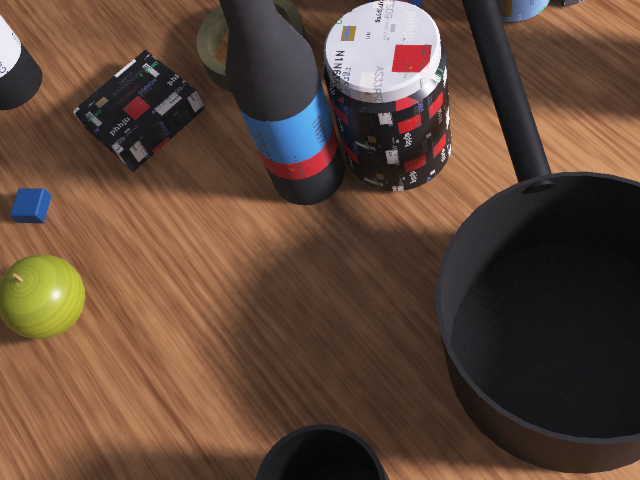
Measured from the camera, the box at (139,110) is 67.8 centimeters away.
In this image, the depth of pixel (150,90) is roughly 68.5 centimeters.
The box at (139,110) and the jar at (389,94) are 25.3 centimeters apart.
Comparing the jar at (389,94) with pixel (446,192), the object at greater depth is pixel (446,192).
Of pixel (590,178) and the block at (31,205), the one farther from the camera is the block at (31,205).
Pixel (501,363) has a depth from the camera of 54.9 centimeters.
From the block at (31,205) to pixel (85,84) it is 13.7 centimeters.
